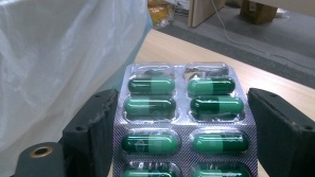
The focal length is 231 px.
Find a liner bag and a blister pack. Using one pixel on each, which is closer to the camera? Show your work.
Liner bag: pixel (33, 56), depth ≈ 14.7 cm
Blister pack: pixel (184, 136), depth ≈ 8.0 cm
Depths: 8.0 < 14.7
Answer: blister pack
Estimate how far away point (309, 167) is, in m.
0.068
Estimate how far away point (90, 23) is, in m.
0.170
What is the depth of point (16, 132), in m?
0.159
